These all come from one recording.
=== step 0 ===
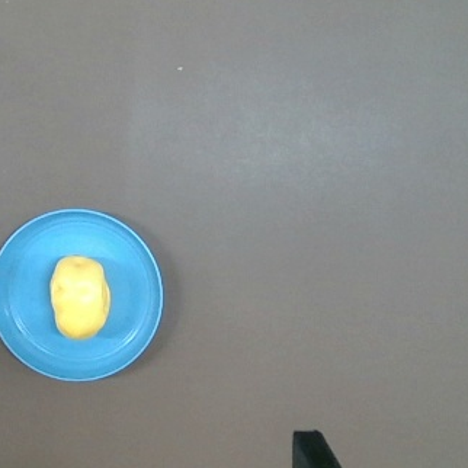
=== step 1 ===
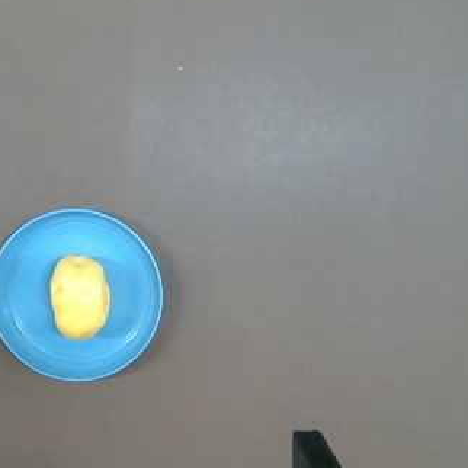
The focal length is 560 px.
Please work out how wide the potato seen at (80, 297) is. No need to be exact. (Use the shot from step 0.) 6 cm
